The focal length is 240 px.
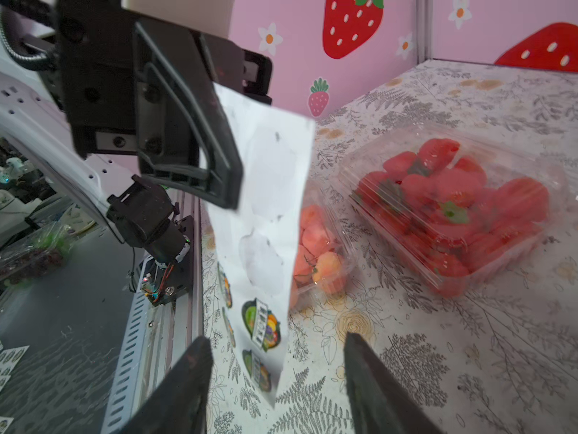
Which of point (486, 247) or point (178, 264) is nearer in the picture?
point (486, 247)

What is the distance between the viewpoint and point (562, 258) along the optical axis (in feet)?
0.835

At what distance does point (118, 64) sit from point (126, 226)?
0.315 metres

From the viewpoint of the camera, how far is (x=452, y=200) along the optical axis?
262mm

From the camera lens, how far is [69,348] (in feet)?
1.281

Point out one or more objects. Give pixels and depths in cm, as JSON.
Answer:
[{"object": "strawberry box", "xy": [459, 210], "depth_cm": 25.4}, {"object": "white sticker sheet", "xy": [267, 210], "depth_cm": 6.7}]

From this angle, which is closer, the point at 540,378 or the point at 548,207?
the point at 540,378

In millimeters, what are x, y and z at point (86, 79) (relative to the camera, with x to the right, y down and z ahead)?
(-94, -59, 106)

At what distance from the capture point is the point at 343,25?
63.3 centimetres

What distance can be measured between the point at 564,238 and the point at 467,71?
463mm

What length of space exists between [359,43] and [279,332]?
78.6 centimetres

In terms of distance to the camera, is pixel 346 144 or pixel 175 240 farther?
pixel 346 144

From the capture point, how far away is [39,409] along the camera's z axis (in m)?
0.328

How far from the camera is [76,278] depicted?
0.533 metres

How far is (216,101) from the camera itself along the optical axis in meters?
0.079

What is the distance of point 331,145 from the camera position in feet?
1.816

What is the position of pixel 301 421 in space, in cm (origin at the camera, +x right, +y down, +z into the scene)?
(1.1, 17.8, 23.0)

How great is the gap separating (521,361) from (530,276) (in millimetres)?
83
